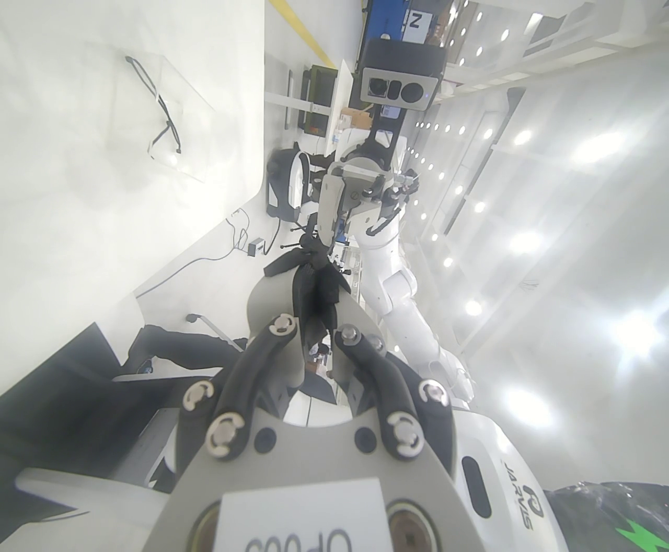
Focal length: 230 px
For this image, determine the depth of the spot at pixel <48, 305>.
20.8 cm.
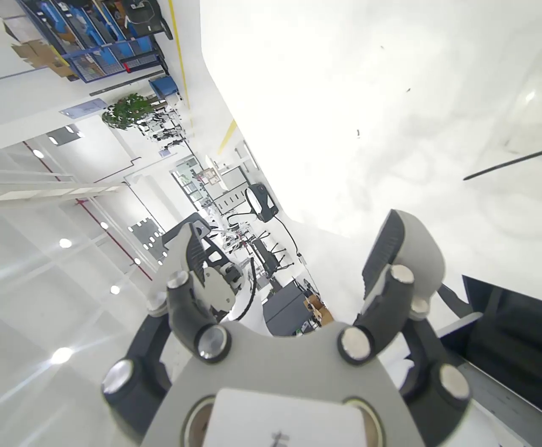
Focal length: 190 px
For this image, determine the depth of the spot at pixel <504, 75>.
12.7 cm.
